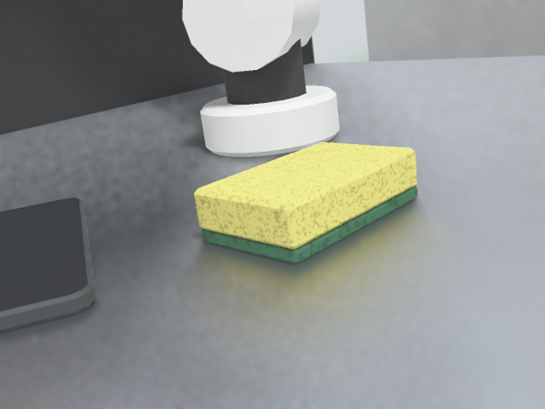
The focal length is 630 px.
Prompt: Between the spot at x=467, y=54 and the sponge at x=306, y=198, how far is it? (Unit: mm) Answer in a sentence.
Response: The actual distance between the sponge at x=306, y=198 and the spot at x=467, y=54 is close to 4073 millimetres.

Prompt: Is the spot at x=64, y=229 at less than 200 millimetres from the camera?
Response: nope

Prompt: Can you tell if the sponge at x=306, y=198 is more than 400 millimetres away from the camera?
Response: nope

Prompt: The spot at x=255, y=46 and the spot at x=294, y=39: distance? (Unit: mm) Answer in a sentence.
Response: The vector from the spot at x=255, y=46 to the spot at x=294, y=39 has a length of 33 millimetres.

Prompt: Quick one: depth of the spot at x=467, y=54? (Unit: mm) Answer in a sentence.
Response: The spot at x=467, y=54 appears at a camera distance of 4030 millimetres.

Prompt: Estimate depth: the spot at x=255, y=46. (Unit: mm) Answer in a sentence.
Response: Looking through the camera, the spot at x=255, y=46 is about 441 millimetres away.

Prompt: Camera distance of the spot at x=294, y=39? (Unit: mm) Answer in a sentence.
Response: Seen from the camera, the spot at x=294, y=39 lies at a depth of 457 millimetres.

